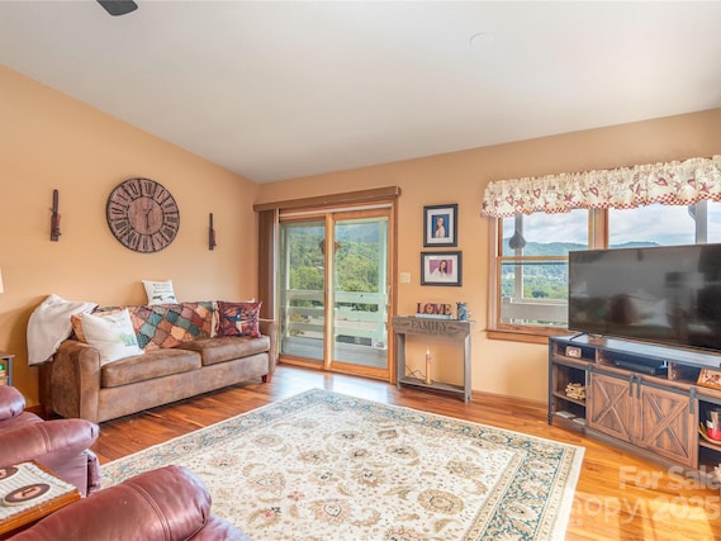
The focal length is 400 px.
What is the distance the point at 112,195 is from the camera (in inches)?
157

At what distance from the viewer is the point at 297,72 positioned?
3078mm

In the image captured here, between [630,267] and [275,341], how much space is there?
347 centimetres

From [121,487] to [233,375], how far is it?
3.13 meters

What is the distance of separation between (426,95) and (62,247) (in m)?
3.57

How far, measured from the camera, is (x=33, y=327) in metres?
3.28

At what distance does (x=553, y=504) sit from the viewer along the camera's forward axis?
7.14 ft

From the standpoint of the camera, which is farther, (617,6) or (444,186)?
(444,186)

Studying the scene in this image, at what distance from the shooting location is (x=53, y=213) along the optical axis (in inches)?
140

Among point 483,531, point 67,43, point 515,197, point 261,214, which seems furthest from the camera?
point 261,214

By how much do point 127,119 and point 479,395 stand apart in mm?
4562

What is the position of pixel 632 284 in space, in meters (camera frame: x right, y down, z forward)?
(2.00, 0.10, 3.02)

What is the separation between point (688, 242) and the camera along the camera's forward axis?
319cm

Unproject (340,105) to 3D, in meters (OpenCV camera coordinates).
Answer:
(-0.18, -1.46, 3.52)

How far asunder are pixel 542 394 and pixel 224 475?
2.84 meters

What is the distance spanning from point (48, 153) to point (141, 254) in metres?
1.24

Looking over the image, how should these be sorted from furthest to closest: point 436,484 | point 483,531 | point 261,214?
1. point 261,214
2. point 436,484
3. point 483,531

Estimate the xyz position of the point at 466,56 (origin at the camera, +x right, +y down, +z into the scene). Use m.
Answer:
(0.71, -1.44, 2.71)

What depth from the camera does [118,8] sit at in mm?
2424

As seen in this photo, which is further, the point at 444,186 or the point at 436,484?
the point at 444,186

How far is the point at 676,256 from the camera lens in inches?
111

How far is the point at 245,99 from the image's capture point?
3525mm

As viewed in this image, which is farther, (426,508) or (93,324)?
(93,324)
